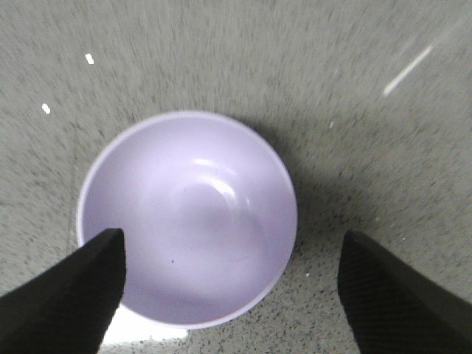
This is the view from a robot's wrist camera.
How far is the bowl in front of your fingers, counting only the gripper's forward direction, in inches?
5.7 inches.
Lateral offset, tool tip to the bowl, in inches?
1.0 inches left.
